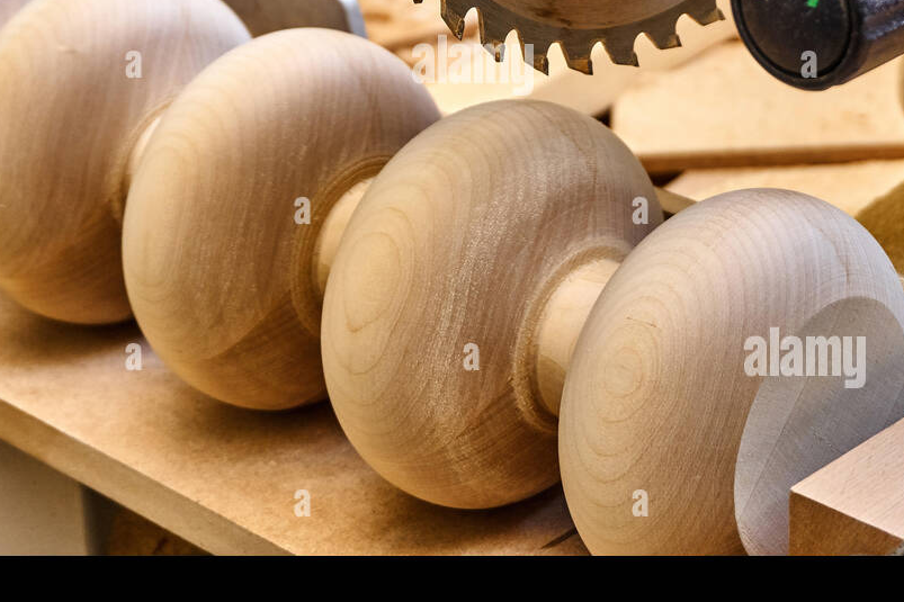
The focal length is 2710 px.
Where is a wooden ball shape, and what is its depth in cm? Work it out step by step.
Location: (471, 295)
Opposite edges: (397, 485), (546, 105)
Apparent size = √((546 - 397)² + (485 - 105)²) = 408 px
True size ≈ 12.9 cm
Depth = focal length · true size / apparent size = 2710 · 12.9 / 408 = 85.7 cm
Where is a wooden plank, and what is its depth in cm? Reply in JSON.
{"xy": [760, 118], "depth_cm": 133.0}
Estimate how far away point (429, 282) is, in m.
0.848
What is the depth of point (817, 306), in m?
0.813
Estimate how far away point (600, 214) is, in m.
0.881
